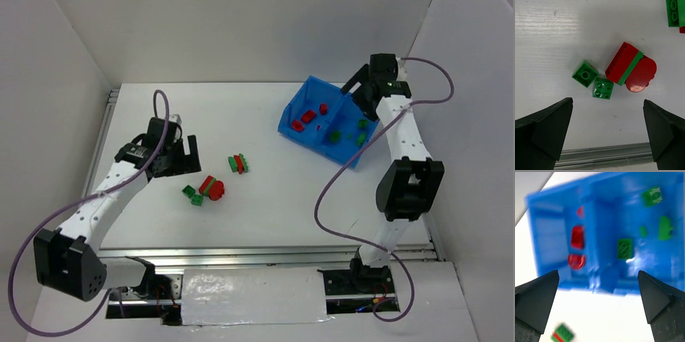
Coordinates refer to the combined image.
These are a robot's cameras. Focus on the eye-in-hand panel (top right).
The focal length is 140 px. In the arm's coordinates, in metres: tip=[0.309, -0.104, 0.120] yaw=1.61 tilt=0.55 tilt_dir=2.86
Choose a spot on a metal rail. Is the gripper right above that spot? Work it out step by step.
Metal rail: pixel (606, 154)
Spot straight below the gripper: (598, 74)
Error right in the image ≈ 0.013 m
Error up in the image ≈ -0.208 m
Image right, in the arm's axes = (cos(yaw), sin(yaw)) = (cos(1.61), sin(1.61)) = (-0.039, 0.999)
Image up, in the arm's axes = (-sin(yaw), cos(yaw)) = (-0.999, -0.039)
Move = error right × image right + error up × image up = 0.013 × (-0.039, 0.999) + (-0.208) × (-0.999, -0.039) = (0.207, 0.021) m
New position = tip + move = (0.309, -0.104) + (0.207, 0.021) = (0.516, -0.083) m
Length of the move = √(0.207² + 0.021²) = 0.208 m
Lined up (within 0.02 m)? 0.208 ≥ 0.02, so no
